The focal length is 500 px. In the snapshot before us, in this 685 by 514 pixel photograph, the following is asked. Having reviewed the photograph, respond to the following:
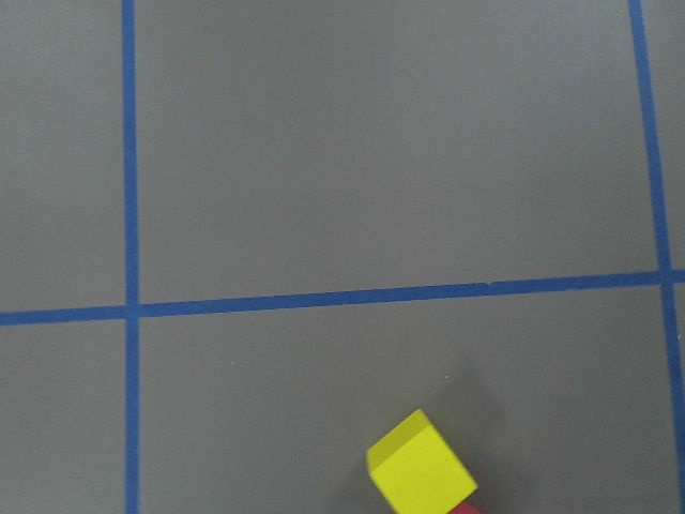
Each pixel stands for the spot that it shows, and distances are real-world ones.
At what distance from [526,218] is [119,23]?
334 mm

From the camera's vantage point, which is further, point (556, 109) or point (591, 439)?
point (556, 109)

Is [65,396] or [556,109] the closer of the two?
[65,396]

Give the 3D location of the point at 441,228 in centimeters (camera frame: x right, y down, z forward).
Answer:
(7.2, -2.2, 36.0)

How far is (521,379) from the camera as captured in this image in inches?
13.81

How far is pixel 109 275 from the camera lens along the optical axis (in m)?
0.350

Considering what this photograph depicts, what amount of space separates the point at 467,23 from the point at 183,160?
0.774ft

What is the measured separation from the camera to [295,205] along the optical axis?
359mm

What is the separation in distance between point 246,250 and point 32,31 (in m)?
0.229

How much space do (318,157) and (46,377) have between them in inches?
9.60

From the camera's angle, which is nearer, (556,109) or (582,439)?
(582,439)

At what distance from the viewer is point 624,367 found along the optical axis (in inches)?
13.96

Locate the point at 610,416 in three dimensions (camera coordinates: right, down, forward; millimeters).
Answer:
(190, 111, 351)

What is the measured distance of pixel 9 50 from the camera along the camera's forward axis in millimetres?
364

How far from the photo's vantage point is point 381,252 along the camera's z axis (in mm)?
357

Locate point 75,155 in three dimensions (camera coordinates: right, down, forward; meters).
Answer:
(-0.193, -0.075, 0.358)

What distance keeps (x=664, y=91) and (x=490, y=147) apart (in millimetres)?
142

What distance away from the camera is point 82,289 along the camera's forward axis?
34.9cm

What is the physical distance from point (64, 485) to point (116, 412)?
0.192 ft

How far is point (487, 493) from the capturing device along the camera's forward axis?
34.2cm

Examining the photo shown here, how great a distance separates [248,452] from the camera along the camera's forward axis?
340 mm
